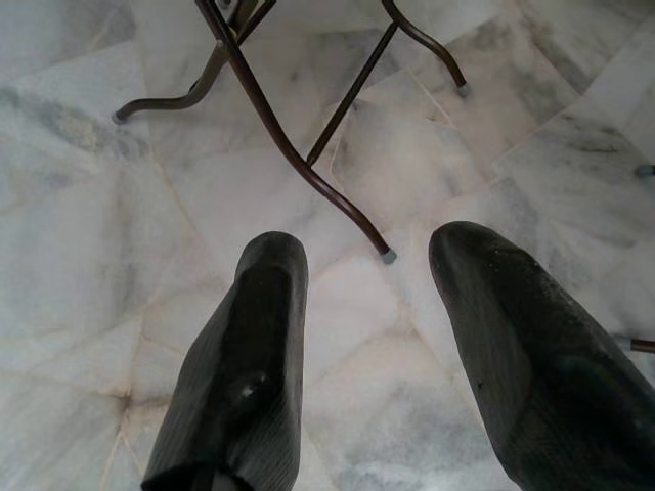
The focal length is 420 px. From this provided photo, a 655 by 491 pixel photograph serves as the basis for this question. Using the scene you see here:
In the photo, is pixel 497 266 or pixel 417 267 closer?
pixel 497 266

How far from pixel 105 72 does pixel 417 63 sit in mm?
723

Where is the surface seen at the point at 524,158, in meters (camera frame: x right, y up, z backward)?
(0.434, 0.186, -0.917)

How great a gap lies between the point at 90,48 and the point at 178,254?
569 mm

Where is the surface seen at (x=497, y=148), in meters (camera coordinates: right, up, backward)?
(0.376, 0.207, -0.922)

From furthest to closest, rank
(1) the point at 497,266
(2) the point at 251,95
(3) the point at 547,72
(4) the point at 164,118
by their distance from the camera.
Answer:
(3) the point at 547,72 → (4) the point at 164,118 → (2) the point at 251,95 → (1) the point at 497,266

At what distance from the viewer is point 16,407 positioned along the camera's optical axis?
654 millimetres

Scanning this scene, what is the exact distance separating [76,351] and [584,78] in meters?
1.26

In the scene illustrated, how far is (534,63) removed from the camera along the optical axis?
1.03 metres

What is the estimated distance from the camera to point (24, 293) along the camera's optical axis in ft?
2.39

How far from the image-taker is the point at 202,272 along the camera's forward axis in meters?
0.76

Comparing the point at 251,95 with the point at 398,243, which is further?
the point at 398,243

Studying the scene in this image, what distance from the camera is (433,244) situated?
104 millimetres

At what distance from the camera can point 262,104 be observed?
61.9 cm

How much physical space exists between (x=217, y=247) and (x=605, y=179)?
0.84m

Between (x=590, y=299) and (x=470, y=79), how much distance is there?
0.57 m

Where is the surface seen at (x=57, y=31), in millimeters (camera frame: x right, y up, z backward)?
(-635, 493, -965)

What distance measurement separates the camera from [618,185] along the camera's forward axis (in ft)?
2.97

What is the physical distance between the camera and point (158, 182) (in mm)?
831

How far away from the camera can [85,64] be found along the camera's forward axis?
930 mm

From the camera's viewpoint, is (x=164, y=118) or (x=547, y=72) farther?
(x=547, y=72)

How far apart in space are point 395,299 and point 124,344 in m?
0.48

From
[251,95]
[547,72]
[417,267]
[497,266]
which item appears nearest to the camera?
[497,266]
